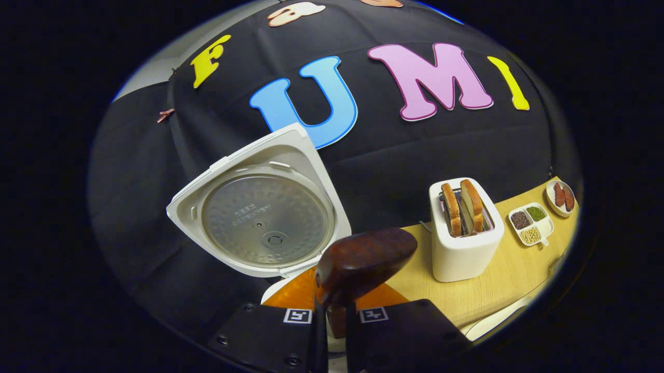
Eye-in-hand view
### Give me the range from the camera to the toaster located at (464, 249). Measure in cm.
approx. 18.5 cm

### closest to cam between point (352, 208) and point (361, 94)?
point (361, 94)

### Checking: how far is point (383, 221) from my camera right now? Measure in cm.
approx. 57.9 cm

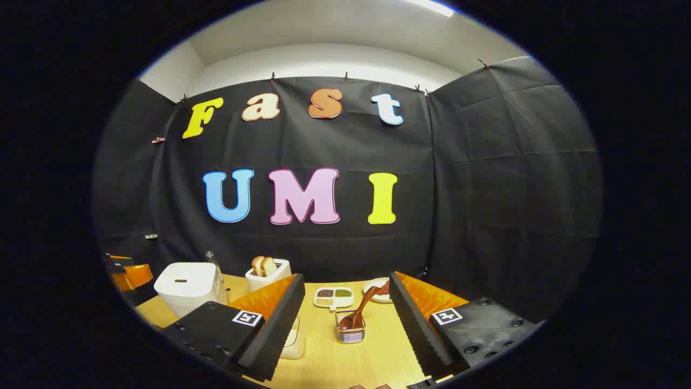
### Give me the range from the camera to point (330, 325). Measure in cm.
approx. 42.3 cm

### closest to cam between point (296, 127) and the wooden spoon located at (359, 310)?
the wooden spoon located at (359, 310)

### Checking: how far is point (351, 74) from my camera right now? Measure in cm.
approx. 112.7 cm

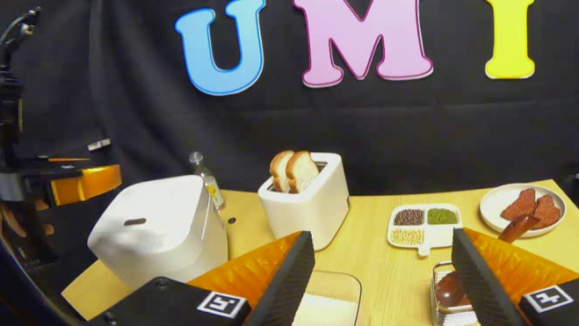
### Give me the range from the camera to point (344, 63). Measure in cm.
approx. 71.1 cm

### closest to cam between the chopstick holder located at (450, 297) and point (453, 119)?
the chopstick holder located at (450, 297)

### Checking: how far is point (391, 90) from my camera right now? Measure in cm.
approx. 70.3 cm

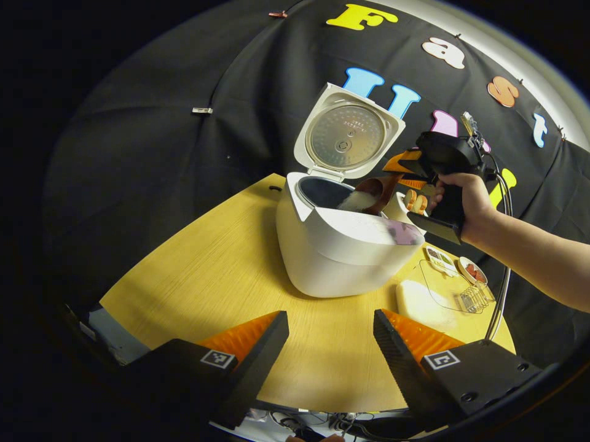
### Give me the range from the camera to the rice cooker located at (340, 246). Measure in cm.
approx. 24.5 cm

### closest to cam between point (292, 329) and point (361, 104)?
point (292, 329)

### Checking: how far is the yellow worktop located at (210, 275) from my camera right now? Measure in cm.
approx. 32.0 cm

